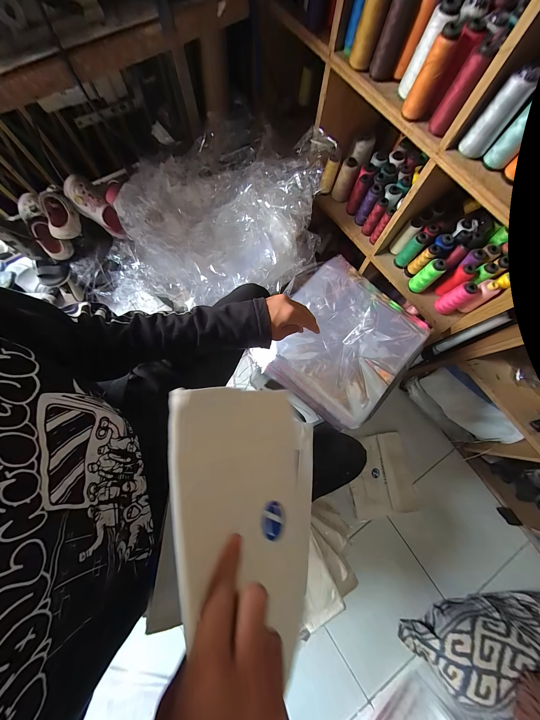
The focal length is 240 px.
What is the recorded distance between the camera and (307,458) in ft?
1.464

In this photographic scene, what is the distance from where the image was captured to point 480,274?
0.650 m

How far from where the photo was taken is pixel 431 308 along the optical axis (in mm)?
725

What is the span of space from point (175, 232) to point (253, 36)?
1.659ft

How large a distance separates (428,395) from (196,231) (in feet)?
3.347

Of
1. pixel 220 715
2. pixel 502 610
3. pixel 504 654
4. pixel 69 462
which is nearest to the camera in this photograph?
pixel 220 715

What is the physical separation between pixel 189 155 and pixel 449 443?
1.393 meters

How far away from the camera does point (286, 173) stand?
25.80 inches

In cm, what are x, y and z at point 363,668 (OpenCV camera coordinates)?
(32.2, 106.5, 82.9)

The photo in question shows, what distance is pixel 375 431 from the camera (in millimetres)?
978

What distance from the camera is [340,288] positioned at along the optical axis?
0.563 metres

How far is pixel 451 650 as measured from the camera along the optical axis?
712 mm

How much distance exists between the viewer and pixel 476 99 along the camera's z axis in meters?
0.397

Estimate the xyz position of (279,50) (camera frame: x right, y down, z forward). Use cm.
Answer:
(2.6, -87.5, 68.0)

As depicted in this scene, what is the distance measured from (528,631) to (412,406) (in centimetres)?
70.3

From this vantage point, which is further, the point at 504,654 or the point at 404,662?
the point at 404,662

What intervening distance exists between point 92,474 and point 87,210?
3.227 ft

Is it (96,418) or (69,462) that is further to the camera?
(96,418)

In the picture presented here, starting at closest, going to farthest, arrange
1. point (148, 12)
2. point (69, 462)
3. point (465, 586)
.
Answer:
point (69, 462) → point (148, 12) → point (465, 586)

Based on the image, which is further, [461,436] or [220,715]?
[461,436]

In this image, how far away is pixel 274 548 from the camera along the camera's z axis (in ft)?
1.153

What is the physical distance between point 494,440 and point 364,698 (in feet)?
3.110

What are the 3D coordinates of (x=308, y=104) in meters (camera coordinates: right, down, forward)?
(0.143, -0.951, 0.894)
